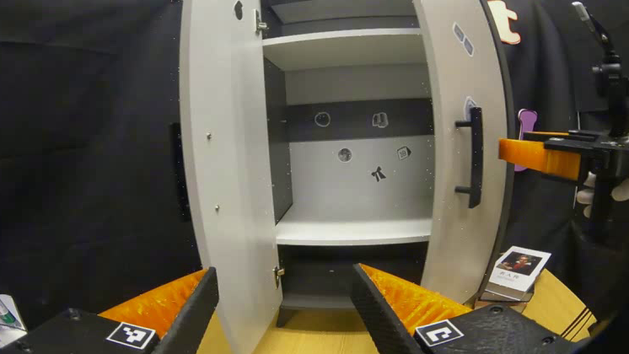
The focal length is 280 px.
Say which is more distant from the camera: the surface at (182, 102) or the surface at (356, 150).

the surface at (356, 150)

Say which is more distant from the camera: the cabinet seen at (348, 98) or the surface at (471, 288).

the cabinet seen at (348, 98)

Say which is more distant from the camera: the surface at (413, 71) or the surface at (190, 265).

the surface at (190, 265)

